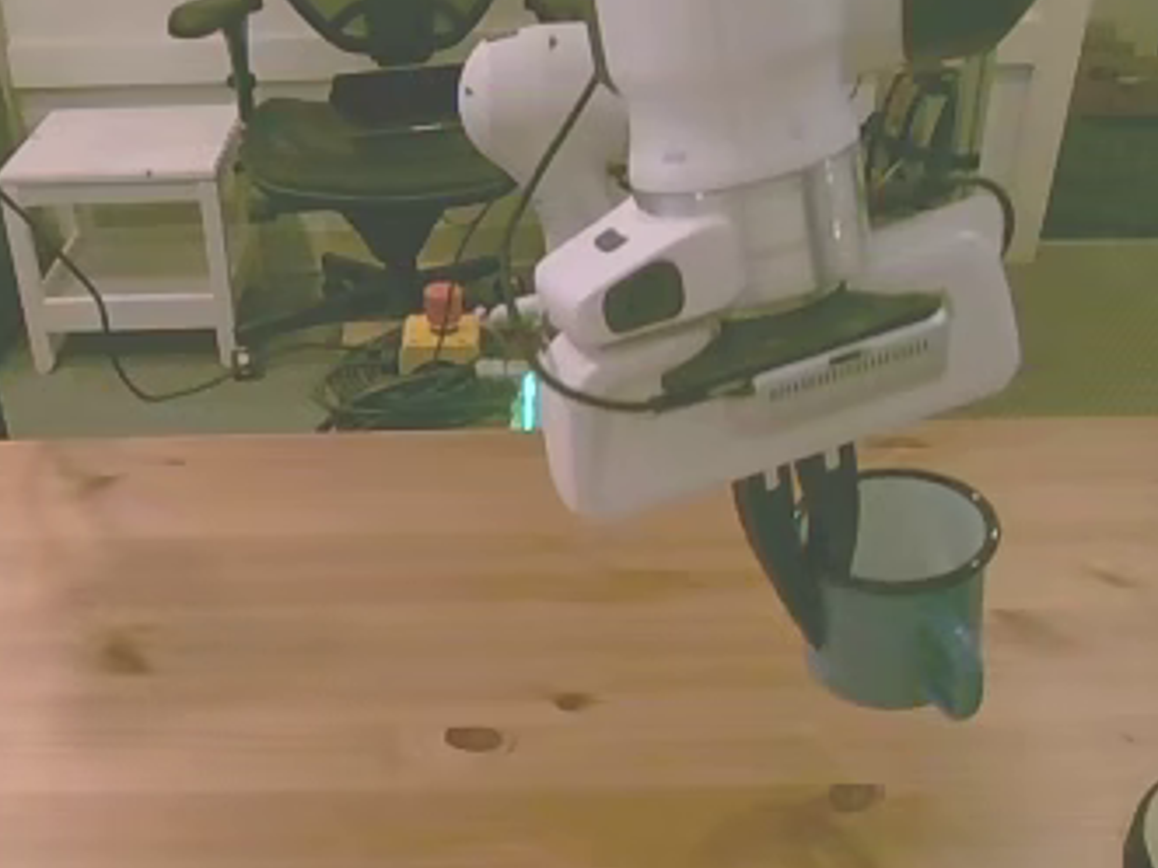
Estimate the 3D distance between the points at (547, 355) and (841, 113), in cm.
14.3
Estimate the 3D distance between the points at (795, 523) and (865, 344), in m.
0.082
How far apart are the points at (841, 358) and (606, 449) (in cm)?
10.3
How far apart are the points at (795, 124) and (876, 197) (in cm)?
7.5
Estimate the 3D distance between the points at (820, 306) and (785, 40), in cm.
10.5
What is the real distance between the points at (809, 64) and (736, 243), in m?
0.066
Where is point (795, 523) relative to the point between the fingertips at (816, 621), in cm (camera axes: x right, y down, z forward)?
-2.0, -4.5, -3.6
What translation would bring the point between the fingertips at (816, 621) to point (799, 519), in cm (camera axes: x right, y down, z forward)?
-1.8, -4.6, -3.6
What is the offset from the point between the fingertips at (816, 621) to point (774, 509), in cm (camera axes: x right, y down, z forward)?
-3.0, -5.0, -4.0
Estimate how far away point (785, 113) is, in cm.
49.1
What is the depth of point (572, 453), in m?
0.549
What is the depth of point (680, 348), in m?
0.532
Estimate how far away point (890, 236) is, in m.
0.554
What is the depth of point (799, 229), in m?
0.506
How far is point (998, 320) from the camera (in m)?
0.565
